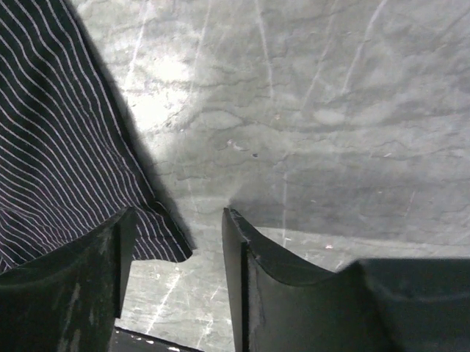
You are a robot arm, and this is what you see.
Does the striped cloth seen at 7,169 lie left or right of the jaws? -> Looks like left.
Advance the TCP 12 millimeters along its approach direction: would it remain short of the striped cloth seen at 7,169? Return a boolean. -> True
